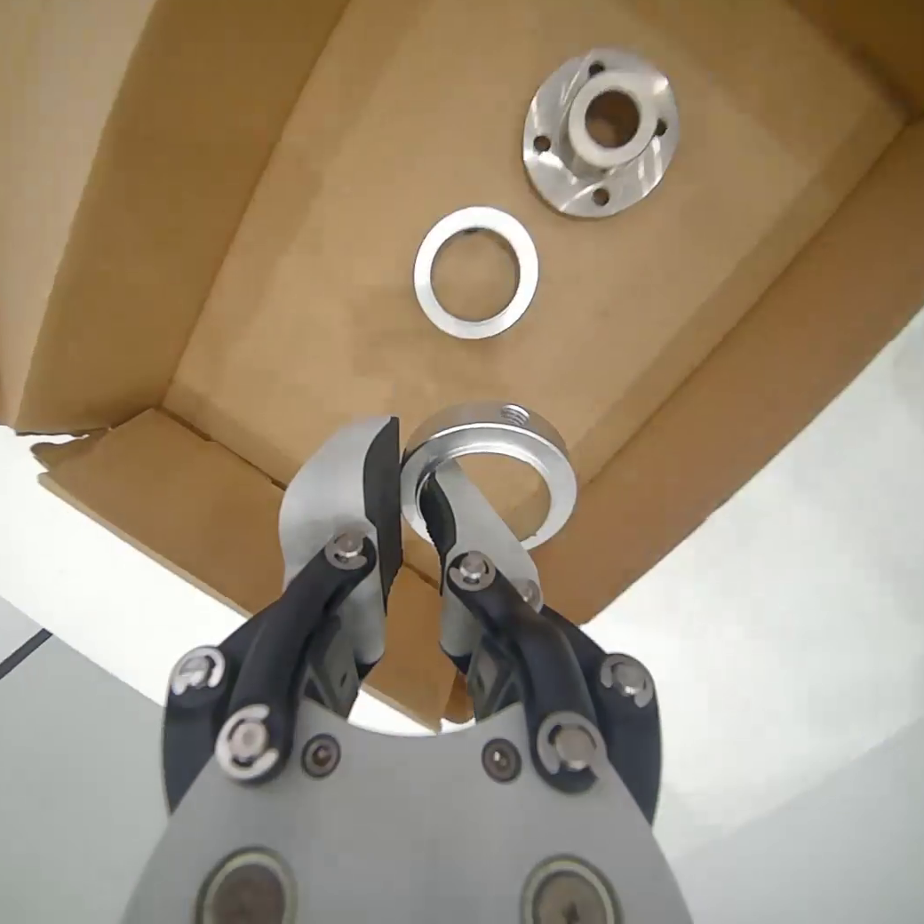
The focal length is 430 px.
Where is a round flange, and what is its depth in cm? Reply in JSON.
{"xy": [607, 88], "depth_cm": 13.3}
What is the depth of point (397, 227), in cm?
17.8
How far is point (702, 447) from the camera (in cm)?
15.6
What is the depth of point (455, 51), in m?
0.153
